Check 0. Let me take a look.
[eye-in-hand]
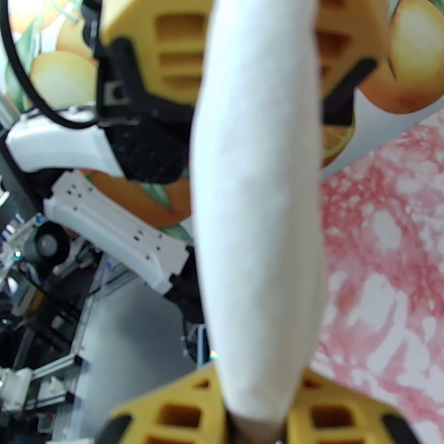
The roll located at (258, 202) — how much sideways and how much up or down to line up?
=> Approximately 0 centimetres left and 6 centimetres up.
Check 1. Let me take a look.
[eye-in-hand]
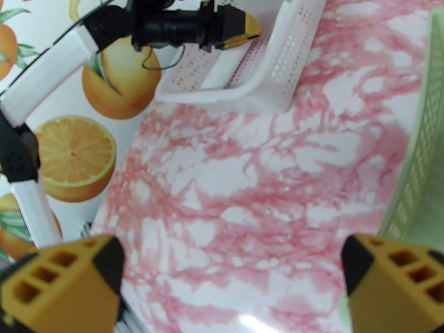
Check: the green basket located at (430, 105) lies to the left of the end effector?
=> Nope
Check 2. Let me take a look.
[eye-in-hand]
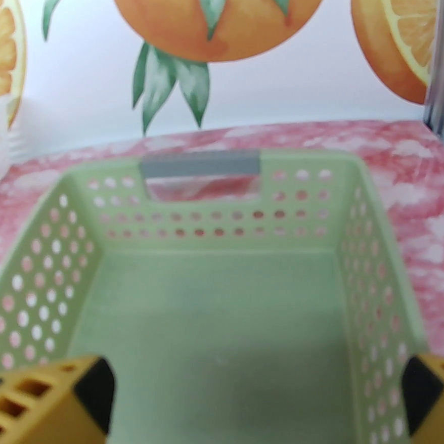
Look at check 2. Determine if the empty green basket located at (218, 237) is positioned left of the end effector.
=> Yep
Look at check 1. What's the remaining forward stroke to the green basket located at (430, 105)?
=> 10 centimetres or so.
